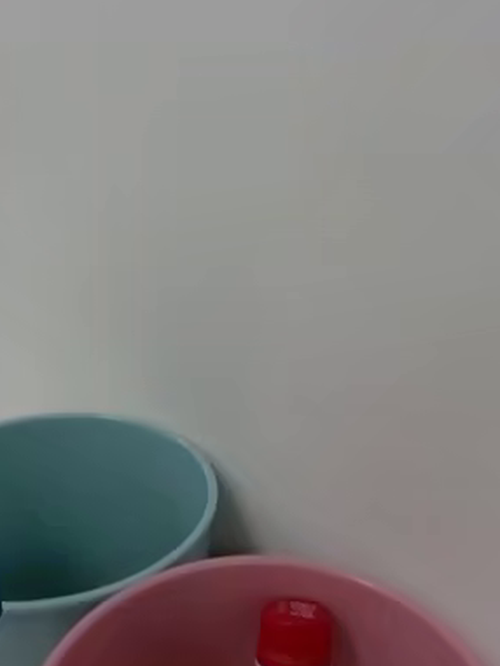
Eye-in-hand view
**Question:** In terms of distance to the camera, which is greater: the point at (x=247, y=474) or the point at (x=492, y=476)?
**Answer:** Probably the point at (x=247, y=474).

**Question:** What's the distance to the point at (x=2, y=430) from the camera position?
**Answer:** 40.0 centimetres, roughly.

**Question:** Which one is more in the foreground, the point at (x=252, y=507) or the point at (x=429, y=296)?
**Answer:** Pretty sure it's the point at (x=429, y=296).

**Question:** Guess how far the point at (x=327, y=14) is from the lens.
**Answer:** The camera is 26.7 centimetres from the point at (x=327, y=14).

